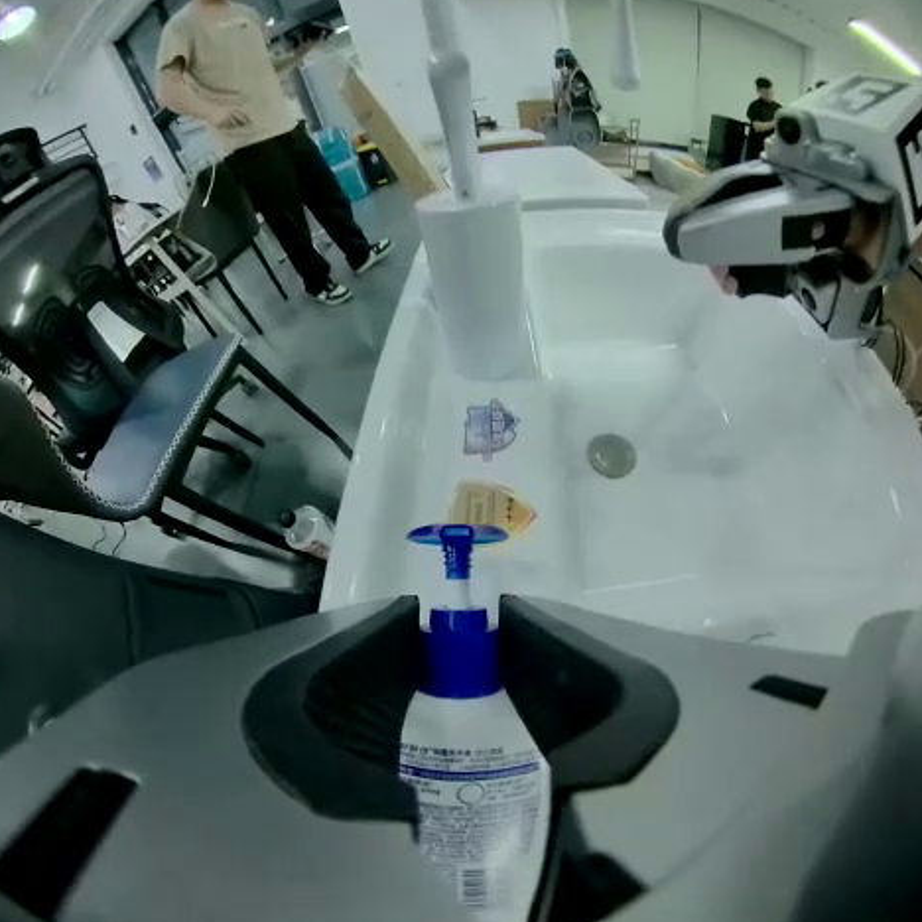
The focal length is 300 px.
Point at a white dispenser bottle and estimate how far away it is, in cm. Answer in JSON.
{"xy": [479, 284], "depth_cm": 14.7}
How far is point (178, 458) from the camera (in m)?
0.356
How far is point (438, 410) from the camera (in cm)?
19.3
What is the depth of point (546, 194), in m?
0.431
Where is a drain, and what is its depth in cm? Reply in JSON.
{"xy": [611, 458], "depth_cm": 32.8}
